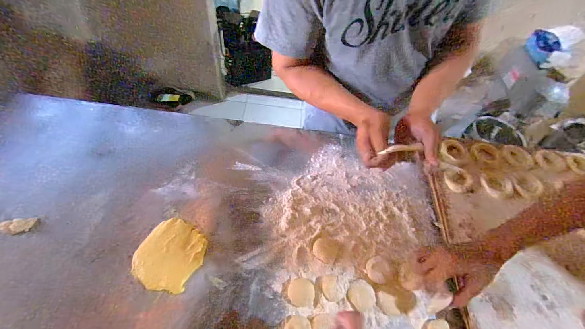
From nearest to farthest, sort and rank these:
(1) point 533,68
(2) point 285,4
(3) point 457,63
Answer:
(2) point 285,4, (3) point 457,63, (1) point 533,68

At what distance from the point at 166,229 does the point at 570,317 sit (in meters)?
0.708

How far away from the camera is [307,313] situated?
471mm

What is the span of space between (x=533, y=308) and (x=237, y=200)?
553 mm

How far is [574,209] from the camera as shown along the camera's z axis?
1.924 feet

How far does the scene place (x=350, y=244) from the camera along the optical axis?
545 millimetres

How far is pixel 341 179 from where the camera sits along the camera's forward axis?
63.5cm

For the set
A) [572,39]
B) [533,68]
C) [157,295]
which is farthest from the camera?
[533,68]

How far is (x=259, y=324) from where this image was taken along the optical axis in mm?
464

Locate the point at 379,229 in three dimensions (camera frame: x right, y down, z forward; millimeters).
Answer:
(175, 130, 572)

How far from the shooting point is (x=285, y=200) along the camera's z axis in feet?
1.921

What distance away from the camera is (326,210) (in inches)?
23.05

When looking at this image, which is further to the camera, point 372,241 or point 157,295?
point 372,241

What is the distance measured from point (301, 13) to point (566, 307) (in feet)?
2.266

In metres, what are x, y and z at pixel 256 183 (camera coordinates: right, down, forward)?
(-0.078, 0.041, 0.608)

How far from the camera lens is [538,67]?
1348mm

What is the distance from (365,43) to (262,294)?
49.8 cm

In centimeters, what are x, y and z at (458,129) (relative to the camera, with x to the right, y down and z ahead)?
(98.6, -20.7, 169.2)

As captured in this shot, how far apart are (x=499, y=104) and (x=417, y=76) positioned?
125.5 centimetres

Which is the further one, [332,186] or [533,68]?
[533,68]

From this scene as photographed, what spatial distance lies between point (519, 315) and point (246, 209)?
50.2 cm

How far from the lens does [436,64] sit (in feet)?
2.091
